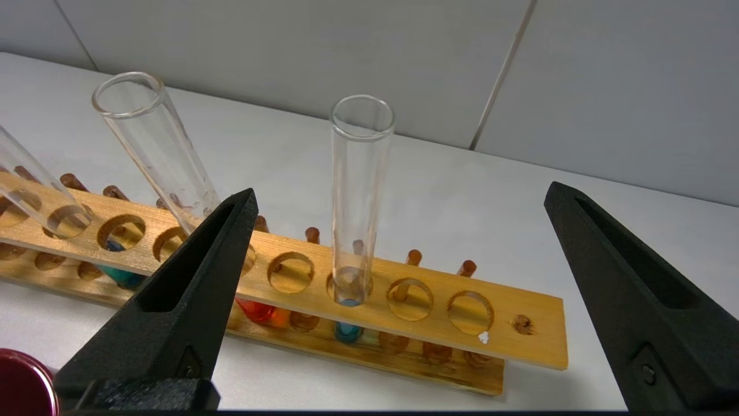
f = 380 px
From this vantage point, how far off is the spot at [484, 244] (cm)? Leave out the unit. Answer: 30.5
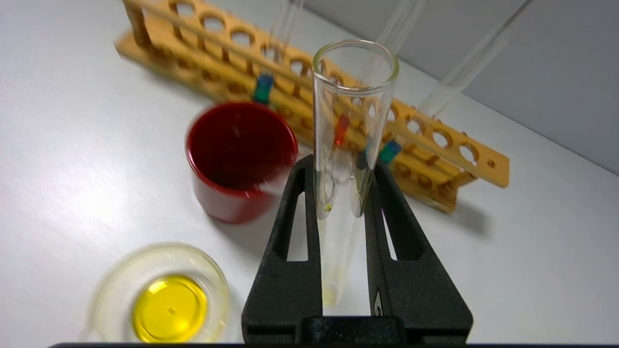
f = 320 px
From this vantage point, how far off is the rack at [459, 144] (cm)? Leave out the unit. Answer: 30.1
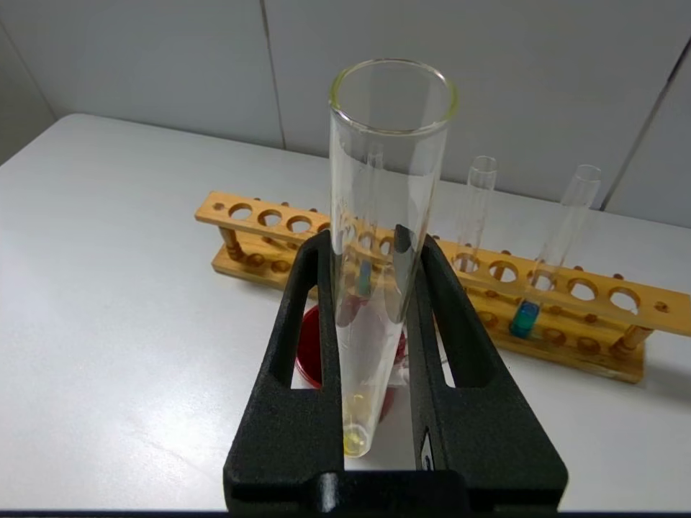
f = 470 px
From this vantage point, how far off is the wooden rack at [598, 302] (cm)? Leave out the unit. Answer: 35.7
